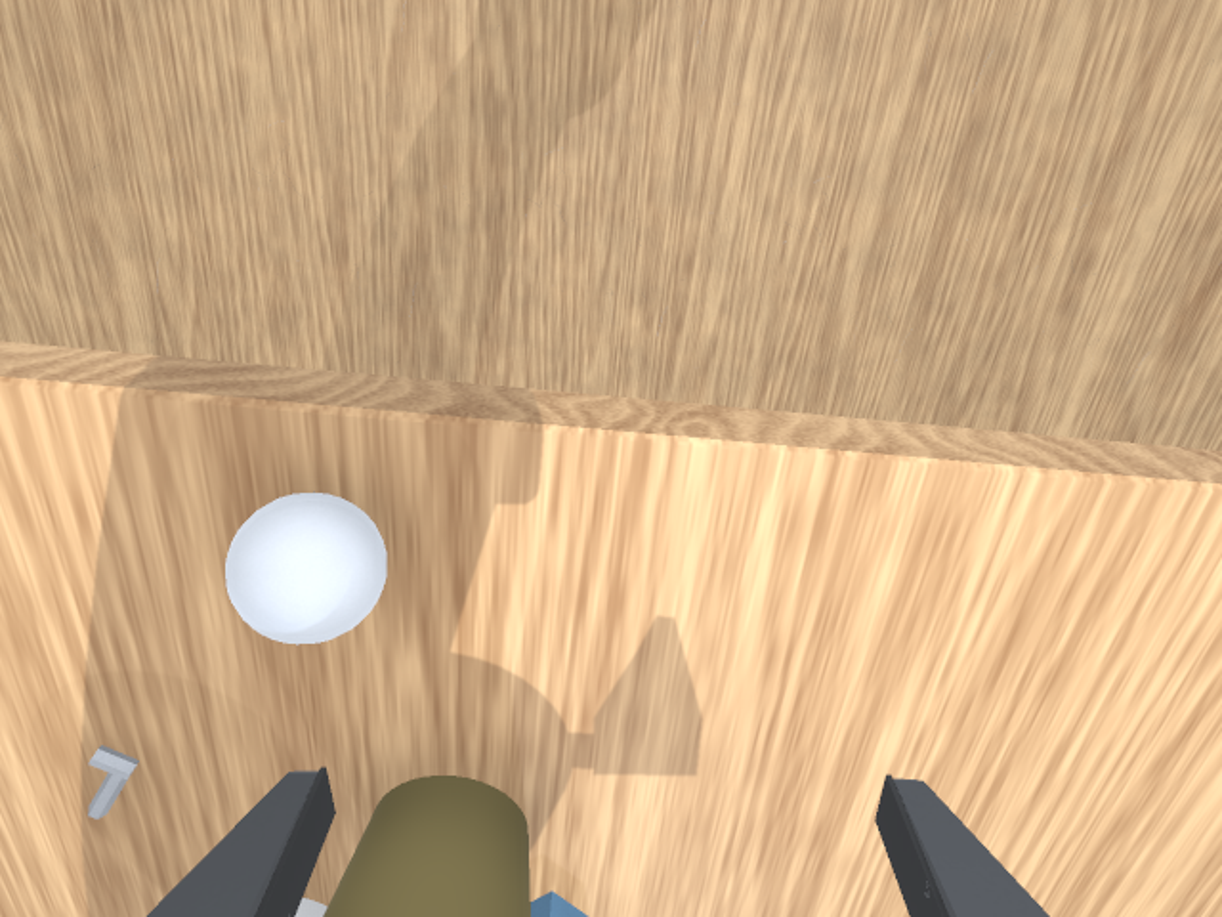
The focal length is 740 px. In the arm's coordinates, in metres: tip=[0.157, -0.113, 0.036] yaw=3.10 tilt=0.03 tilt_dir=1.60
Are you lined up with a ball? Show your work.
Ball: pixel (306, 568)
Going straight down, the gripper lands at: (609, 444)
Offset right in the image ≈ -0.078 m
Offset up in the image ≈ -0.019 m
Image right, in the arm's axes = (cos(yaw), sin(yaw)) = (cos(3.10), sin(3.10)) = (-0.999, 0.042)
Image up, in the arm's axes = (-sin(yaw), cos(yaw)) = (-0.042, -0.999)
Move = offset right × image right + offset up × image up = -0.078 × (-0.999, 0.042) + (-0.019) × (-0.042, -0.999) = (0.079, 0.016) m
New position = tip + move = (0.157, -0.113) + (0.079, 0.016) = (0.236, -0.097) m
Length of the move = √(0.079² + 0.016²) = 0.081 m
Lined up (within 0.02 m)? 0.081 ≥ 0.02, so no
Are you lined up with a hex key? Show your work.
Hex key: pixel (113, 780)
Going straight down, the gripper lands at: (609, 444)
Offset right in the image ≈ -0.182 m
Offset up in the image ≈ -0.140 m
Image right, in the arm's axes = (cos(yaw), sin(yaw)) = (cos(3.10), sin(3.10)) = (-0.999, 0.042)
Image up, in the arm's axes = (-sin(yaw), cos(yaw)) = (-0.042, -0.999)
Move = offset right × image right + offset up × image up = -0.182 × (-0.999, 0.042) + (-0.140) × (-0.042, -0.999) = (0.188, 0.132) m
New position = tip + move = (0.157, -0.113) + (0.188, 0.132) = (0.345, 0.019) m
Length of the move = √(0.188² + 0.132²) = 0.230 m
Lined up (within 0.02 m)? 0.230 ≥ 0.02, so no
